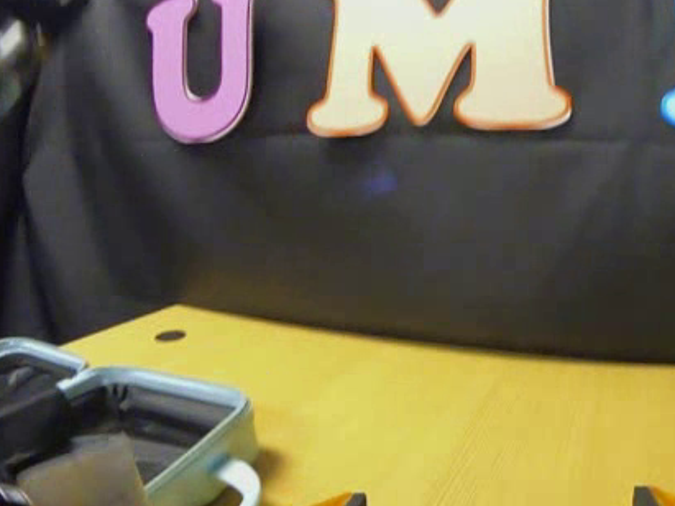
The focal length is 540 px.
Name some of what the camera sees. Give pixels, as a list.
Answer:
- open suitcase (68, 429)

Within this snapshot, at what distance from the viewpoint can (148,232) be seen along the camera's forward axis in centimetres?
99.0

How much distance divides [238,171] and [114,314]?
49.5 cm

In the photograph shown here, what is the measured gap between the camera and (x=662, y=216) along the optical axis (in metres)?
0.606

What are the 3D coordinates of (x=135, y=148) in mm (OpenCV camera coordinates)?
(-410, -225, 962)

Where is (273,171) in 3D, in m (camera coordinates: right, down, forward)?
(-0.109, -0.147, 0.844)

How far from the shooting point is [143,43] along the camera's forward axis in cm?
91.9

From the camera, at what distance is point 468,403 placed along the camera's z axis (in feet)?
1.920

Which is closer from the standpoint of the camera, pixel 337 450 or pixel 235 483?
pixel 235 483

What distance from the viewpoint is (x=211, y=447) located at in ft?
1.392

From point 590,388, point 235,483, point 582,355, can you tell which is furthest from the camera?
point 582,355

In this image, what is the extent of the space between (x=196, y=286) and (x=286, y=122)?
38.1 cm

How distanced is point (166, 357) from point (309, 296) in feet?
0.858

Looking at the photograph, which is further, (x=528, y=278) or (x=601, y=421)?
(x=528, y=278)

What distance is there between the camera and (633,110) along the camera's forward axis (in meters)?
0.603

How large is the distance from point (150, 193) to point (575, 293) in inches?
30.87

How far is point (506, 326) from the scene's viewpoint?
0.732 m

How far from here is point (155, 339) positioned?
0.854 metres
